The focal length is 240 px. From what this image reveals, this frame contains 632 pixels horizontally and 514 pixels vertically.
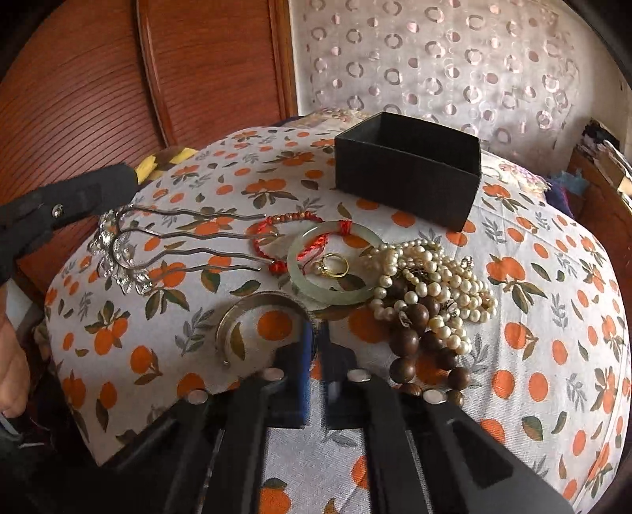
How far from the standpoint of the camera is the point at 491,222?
191 millimetres

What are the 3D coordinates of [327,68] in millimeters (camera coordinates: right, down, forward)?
(109, -1688, 1568)

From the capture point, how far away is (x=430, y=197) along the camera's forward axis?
0.573 feet

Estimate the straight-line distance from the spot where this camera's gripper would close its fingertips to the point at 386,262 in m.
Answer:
0.060

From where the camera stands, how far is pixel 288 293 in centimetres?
15.7

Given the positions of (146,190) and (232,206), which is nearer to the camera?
(232,206)

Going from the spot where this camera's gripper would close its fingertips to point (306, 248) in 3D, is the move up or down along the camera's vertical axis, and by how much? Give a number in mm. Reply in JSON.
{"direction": "up", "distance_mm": 50}

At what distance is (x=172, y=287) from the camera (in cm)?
16.6

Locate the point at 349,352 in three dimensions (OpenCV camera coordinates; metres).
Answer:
(0.014, 0.035, 0.094)

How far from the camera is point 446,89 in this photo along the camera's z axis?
49.41 inches

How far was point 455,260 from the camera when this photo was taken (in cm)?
15.9

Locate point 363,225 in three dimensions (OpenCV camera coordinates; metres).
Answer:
(0.040, -0.034, 0.195)

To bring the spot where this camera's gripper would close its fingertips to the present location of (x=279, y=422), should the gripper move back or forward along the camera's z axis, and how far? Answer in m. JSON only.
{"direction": "back", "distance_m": 0.064}

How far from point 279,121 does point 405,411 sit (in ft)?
4.450

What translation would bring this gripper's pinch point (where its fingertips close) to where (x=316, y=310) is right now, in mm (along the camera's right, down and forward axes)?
(0, -10, 18)

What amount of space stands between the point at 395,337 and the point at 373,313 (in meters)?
0.031

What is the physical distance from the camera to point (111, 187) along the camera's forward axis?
7.0cm

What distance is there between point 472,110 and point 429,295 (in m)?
2.000

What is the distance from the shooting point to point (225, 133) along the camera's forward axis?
887mm

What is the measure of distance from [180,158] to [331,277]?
54.8 centimetres

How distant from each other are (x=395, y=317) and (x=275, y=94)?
4.322 feet

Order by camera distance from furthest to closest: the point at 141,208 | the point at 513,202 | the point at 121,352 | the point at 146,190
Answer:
the point at 146,190 → the point at 141,208 → the point at 513,202 → the point at 121,352

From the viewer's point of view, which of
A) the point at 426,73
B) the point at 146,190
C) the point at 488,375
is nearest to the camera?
the point at 488,375

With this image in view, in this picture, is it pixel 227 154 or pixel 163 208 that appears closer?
pixel 163 208

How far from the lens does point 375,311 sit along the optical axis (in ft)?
0.439

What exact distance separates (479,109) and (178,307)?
2.095 metres

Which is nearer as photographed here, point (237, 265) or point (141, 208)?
point (237, 265)
